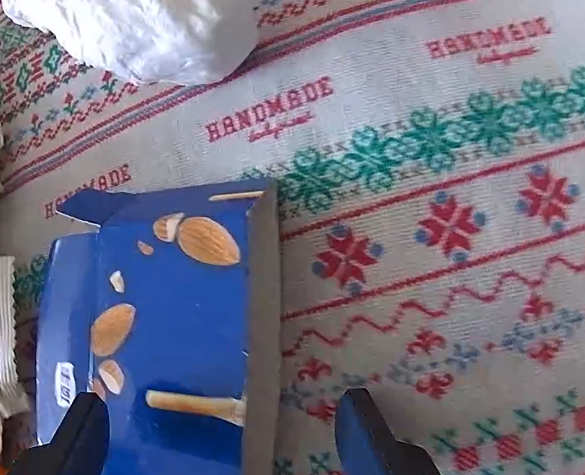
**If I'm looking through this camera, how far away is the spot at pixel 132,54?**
about 0.130 metres

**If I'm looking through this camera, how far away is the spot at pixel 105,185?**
about 0.160 metres

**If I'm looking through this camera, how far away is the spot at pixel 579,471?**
about 0.103 metres

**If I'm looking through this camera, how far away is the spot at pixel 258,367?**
about 0.096 metres

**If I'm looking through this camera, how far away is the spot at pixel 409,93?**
about 0.132 metres

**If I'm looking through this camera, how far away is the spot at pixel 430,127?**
about 0.129 metres

